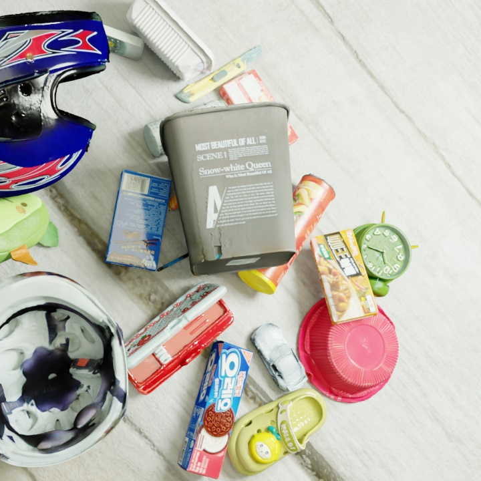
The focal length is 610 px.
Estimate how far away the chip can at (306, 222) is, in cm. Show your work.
Opposite edges: (323, 179), (251, 288)
Real size across the line of sight ≈ 22.4 cm
Apparent size = √((323 − 251)² + (288 − 179)²) = 131 px
Depth = focal length × real size ÷ apparent size = 610 × 22.4 ÷ 131 = 104.3 cm
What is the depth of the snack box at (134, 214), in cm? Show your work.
Opposite edges: (148, 174), (131, 267)
Real size across the line of sight ≈ 15.5 cm
Apparent size = √((148 − 131)² + (267 − 174)²) = 95 px
Depth = focal length × real size ÷ apparent size = 610 × 15.5 ÷ 95 = 99.5 cm
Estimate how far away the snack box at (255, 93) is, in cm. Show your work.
Opposite edges: (244, 72), (291, 144)
Real size across the line of sight ≈ 15.5 cm
Apparent size = √((291 − 244)² + (144 − 72)²) = 86 px
Depth = focal length × real size ÷ apparent size = 610 × 15.5 ÷ 86 = 109.9 cm
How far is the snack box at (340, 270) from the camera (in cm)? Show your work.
Opposite edges: (332, 233), (355, 320)
Real size across the line of sight ≈ 15.2 cm
Apparent size = √((355 − 332)² + (320 − 233)²) = 90 px
Depth = focal length × real size ÷ apparent size = 610 × 15.2 ÷ 90 = 103.0 cm
